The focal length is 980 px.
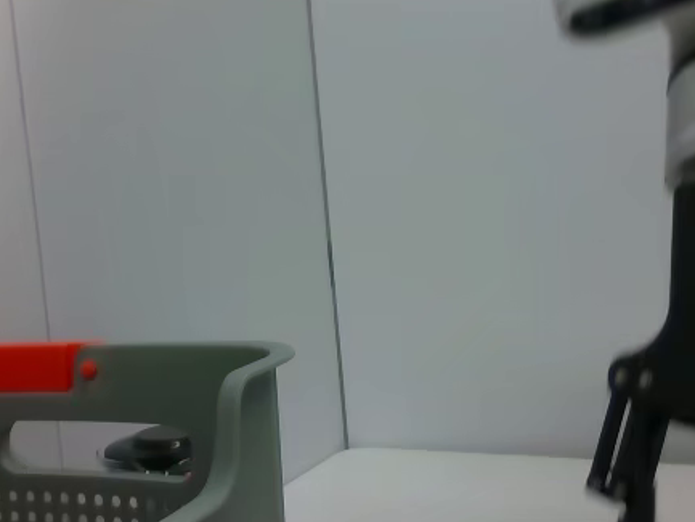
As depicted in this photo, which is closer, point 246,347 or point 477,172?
point 246,347

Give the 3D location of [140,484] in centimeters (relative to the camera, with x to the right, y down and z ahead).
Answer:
(-9.6, 10.4, 45.1)

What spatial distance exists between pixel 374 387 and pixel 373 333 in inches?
2.10

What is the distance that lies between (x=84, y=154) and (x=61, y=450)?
194 millimetres

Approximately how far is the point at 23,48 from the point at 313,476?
0.457 m

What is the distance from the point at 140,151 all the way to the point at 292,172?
21.0cm

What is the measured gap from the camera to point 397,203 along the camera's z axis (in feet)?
2.961

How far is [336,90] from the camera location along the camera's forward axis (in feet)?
2.981

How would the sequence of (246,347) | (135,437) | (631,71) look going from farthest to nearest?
(631,71) → (135,437) → (246,347)

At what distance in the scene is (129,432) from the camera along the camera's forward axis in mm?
673

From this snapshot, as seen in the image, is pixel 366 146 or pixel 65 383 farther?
pixel 366 146

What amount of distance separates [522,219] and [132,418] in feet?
1.632

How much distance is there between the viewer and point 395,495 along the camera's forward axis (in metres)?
0.801

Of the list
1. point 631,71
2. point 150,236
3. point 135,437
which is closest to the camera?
point 135,437

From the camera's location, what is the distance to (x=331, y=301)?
0.933m

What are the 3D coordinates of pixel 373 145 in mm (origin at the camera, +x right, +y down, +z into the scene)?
(24, -107, 903)

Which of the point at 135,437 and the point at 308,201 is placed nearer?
the point at 135,437

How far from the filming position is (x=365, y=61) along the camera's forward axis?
35.24 inches

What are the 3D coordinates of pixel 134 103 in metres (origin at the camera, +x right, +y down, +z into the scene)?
(-0.150, -0.111, 0.682)

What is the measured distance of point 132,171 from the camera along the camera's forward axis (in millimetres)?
679

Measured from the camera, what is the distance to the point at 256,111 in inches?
32.34

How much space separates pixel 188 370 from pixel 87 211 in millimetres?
243

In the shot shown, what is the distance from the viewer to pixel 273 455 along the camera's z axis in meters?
0.375
